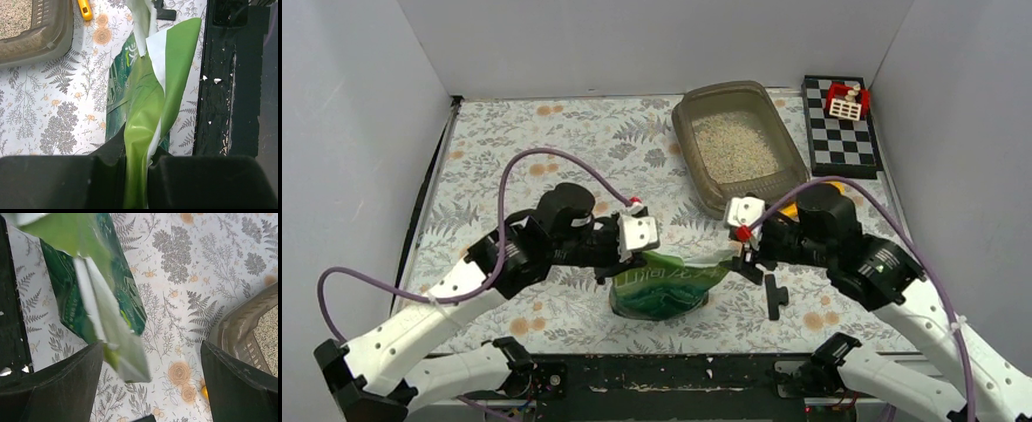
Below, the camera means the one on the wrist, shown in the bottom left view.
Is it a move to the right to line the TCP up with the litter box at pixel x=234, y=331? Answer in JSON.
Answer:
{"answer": true}
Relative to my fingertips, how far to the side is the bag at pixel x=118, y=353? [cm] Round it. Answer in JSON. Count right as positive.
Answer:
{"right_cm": -3}
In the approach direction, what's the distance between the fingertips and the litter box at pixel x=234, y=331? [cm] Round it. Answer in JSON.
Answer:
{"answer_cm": 12}
